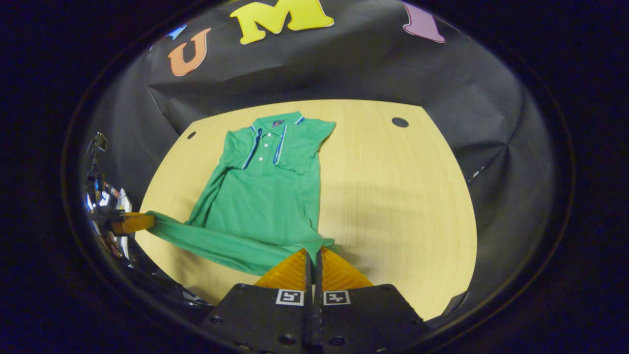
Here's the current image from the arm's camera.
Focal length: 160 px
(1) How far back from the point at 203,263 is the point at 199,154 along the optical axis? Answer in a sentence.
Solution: From the viewpoint, the point at 199,154 is farther than the point at 203,263 by approximately 20.7 cm.
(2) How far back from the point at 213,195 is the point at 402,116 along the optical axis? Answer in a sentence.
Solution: From the viewpoint, the point at 402,116 is farther than the point at 213,195 by approximately 11.7 cm.
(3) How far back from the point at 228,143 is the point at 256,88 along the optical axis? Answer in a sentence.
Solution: From the viewpoint, the point at 256,88 is farther than the point at 228,143 by approximately 11.1 cm.
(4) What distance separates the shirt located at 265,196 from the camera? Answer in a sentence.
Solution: As far as I can tell, the shirt located at 265,196 is 30.1 cm from the camera.
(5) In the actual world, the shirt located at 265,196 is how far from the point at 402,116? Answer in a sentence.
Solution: The actual distance between the shirt located at 265,196 and the point at 402,116 is close to 48.8 cm.
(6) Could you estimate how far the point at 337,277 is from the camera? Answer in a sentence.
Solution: From the lens, the point at 337,277 is about 8.8 cm away.
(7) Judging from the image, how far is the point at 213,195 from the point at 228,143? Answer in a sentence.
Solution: Going straight from the point at 213,195 to the point at 228,143 covers 19.7 cm.
